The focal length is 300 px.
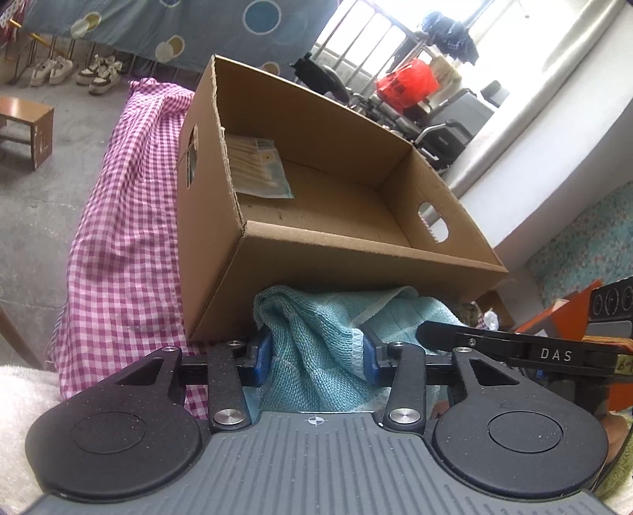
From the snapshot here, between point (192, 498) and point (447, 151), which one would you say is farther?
point (447, 151)

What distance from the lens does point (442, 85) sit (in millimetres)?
1755

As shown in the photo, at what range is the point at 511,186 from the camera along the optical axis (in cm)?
95.1

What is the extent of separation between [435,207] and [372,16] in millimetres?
1635

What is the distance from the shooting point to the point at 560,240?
1.158 m

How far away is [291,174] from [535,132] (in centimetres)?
106.4

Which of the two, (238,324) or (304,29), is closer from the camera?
(238,324)

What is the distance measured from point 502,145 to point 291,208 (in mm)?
1071

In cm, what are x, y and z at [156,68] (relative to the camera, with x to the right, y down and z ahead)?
(-91.7, -109.1, 123.1)

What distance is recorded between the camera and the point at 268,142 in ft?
1.170

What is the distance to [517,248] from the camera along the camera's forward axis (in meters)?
1.085

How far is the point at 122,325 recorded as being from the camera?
0.545 ft

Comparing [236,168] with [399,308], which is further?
[236,168]

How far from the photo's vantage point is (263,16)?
3.806 ft

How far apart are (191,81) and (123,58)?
462 mm

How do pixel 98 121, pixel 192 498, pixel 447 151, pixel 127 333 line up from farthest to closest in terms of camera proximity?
pixel 447 151, pixel 98 121, pixel 127 333, pixel 192 498

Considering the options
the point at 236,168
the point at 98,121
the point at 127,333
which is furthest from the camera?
the point at 98,121

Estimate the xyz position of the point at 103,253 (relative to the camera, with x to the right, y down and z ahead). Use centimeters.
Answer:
(-15.7, -0.6, 17.6)

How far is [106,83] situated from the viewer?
0.971 meters

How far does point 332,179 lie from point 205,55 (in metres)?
1.431

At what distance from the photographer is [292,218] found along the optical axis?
333mm

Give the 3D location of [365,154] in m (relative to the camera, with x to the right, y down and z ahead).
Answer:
(0.076, -0.173, 0.455)

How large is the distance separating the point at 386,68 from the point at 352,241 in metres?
1.997
